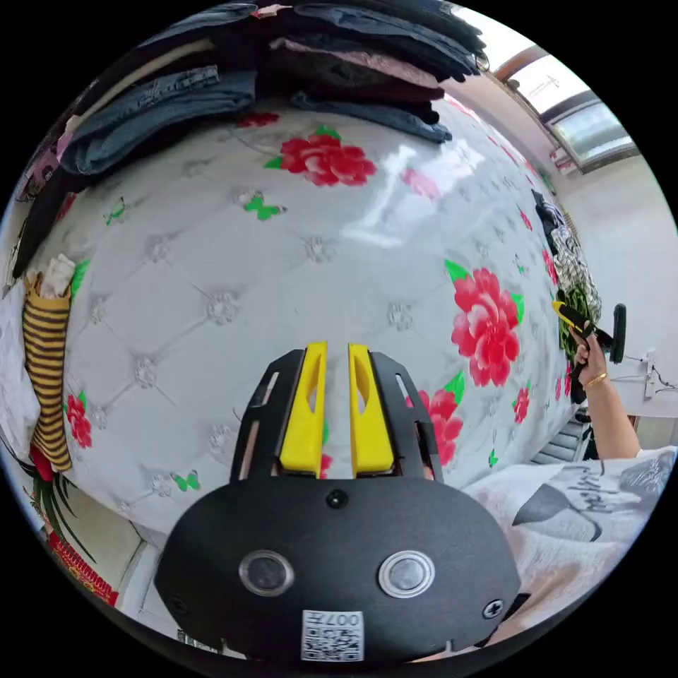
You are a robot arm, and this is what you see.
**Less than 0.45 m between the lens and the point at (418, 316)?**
yep

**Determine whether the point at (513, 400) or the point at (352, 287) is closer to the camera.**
the point at (352, 287)

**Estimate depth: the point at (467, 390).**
0.263 m

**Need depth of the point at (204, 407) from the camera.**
0.178 m

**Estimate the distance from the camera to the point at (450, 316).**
0.259 m

